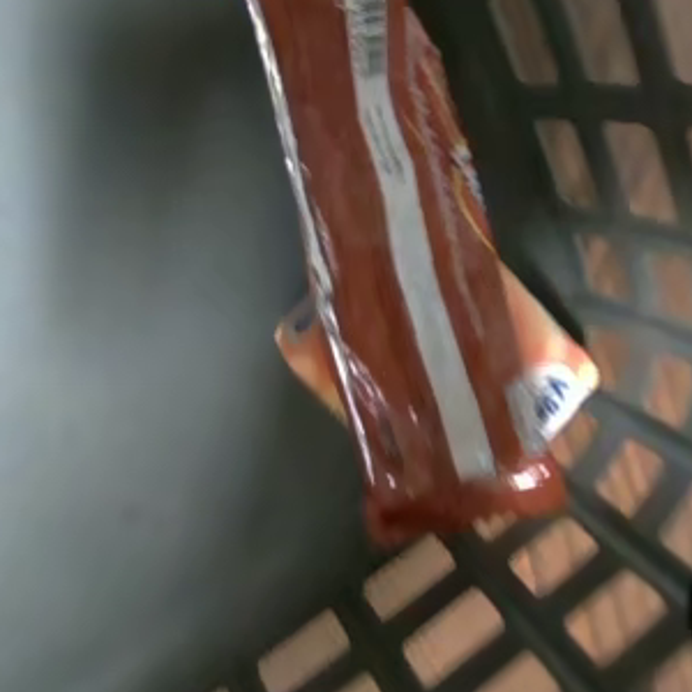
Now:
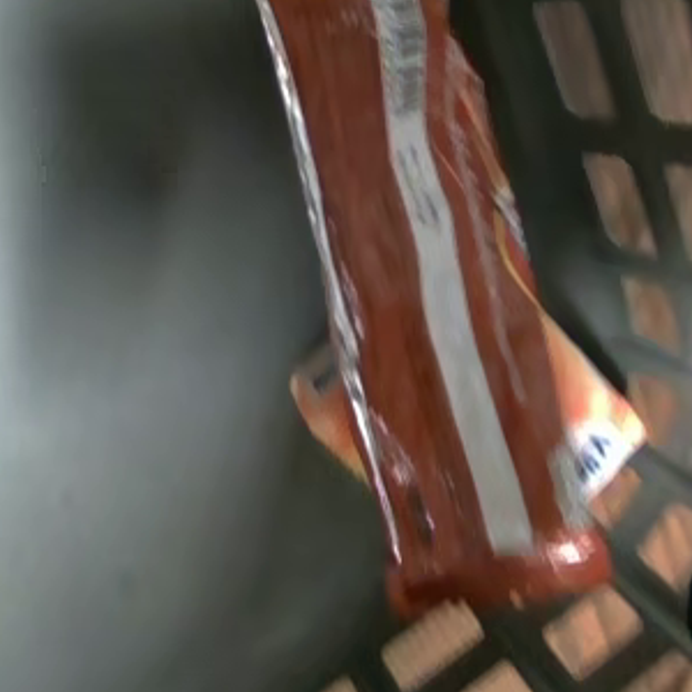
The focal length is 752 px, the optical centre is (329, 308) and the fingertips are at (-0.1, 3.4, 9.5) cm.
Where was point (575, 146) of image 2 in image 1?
[527, 112]
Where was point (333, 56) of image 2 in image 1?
[305, 23]
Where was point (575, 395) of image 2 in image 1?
[532, 338]
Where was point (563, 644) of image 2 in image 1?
[526, 568]
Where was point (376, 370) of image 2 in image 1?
[348, 306]
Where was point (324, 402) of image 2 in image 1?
[304, 344]
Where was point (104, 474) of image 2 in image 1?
[106, 413]
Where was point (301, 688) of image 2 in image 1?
[287, 620]
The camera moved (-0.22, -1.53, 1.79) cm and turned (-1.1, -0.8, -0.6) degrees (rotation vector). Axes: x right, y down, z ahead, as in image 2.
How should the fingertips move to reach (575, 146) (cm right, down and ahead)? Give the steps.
Same point in image 1: (527, 112)
Lens distortion: small
With the camera's turn undone = (527, 112) rotated by (1.1, 0.8, 0.6) degrees = (541, 98)
Shift in y = 98 - 146 = -48 px
Pixels from centre = 98 - 308 = -210 px
Depth = (focal length * move down - pixels from centre * move ahead) / shift = (752 * (-1.53) - (-210) * 1.79) / (-48) = (-1150.56 - (-375.9)) / (-48) = -774.66 / (-48) = 16.1 cm
Right of the camera = (x - centre x) * depth / focal length = (575 - 329) * 16.1 / 752 = 5.3 cm
Down from the camera = (y - centre y) * depth / focal length = (146 - 308) * 16.1 / 752 = -3.5 cm
Offset = (right, down, depth) - fingertips = (5.3, -3.5, 16.1) - (-0.1, 3.4, 9.5) = (5.4, -6.9, 6.6) cm
Is that point where the fingertips would close? no
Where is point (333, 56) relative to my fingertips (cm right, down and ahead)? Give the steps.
Same point in image 1: (305, 23)
Lens distortion: small
With the camera's turn undone = (305, 23) rotated by (1.1, 0.8, 0.6) degrees = (318, 6)
Shift in y = 6 - 56 = -50 px
Pixels from centre = 6 - 308 = -302 px
Depth = (focal length * move down - pixels from centre * move ahead) / shift = (752 * (-1.53) - (-302) * 1.79) / (-50) = (-1150.56 - (-540.58)) / (-50) = -609.98 / (-50) = 12.2 cm
Right of the camera = (x - centre x) * depth / focal length = (333 - 329) * 12.2 / 752 = 0.1 cm
Down from the camera = (y - centre y) * depth / focal length = (56 - 308) * 12.2 / 752 = -4.1 cm
Offset = (right, down, depth) - fingertips = (0.1, -4.1, 12.2) - (-0.1, 3.4, 9.5) = (0.2, -7.5, 2.7) cm
Is that point where the fingertips would close? no
